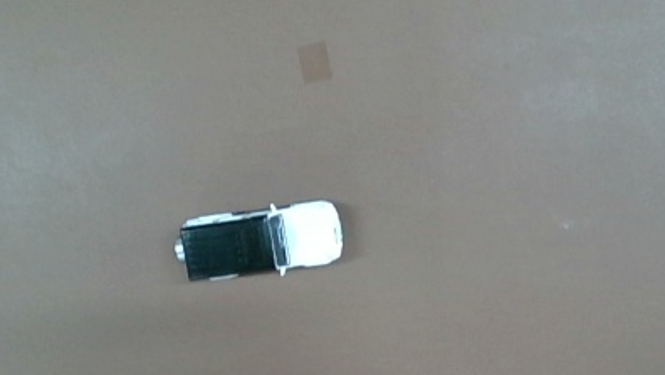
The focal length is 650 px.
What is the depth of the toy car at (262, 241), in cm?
52.5
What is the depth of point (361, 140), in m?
0.538
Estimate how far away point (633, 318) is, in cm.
54.9
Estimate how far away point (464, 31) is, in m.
0.520
